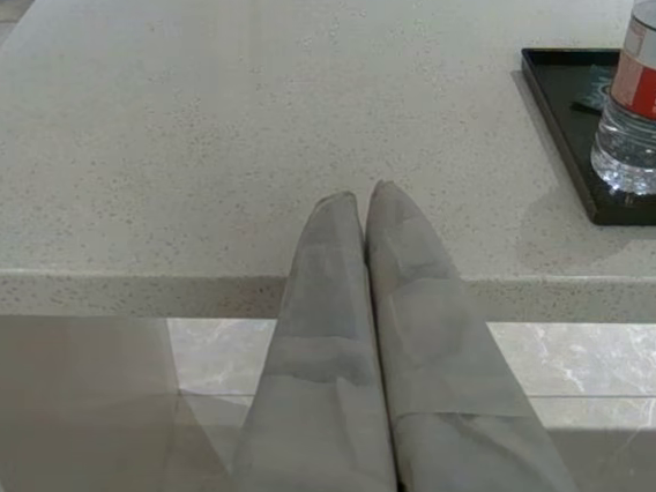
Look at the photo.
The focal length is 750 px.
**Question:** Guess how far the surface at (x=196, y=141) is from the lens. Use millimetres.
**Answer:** 595

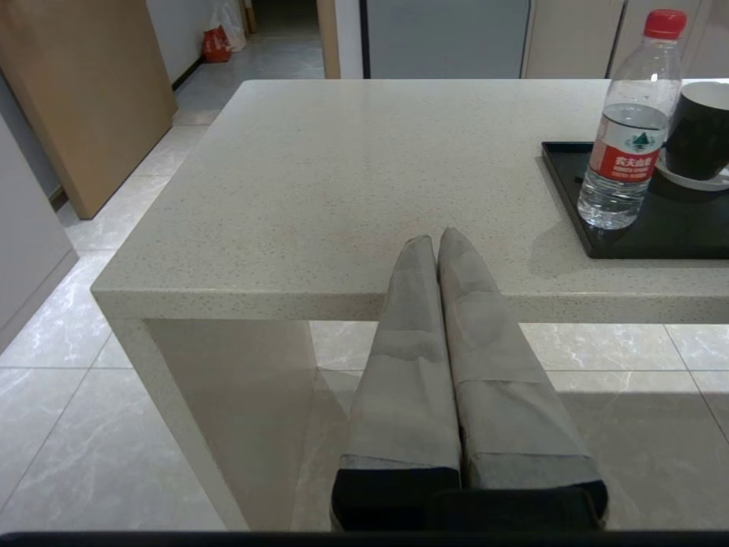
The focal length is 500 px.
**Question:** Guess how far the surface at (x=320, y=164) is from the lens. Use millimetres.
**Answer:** 681

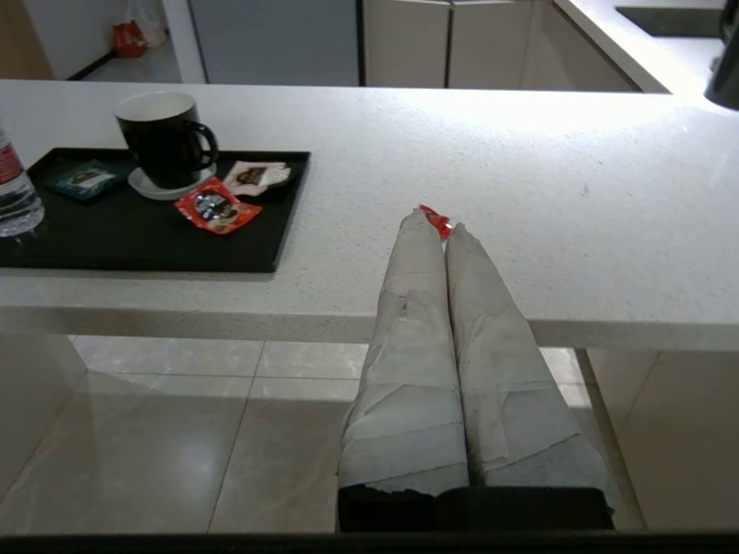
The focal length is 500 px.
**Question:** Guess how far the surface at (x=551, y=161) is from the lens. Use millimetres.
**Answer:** 685

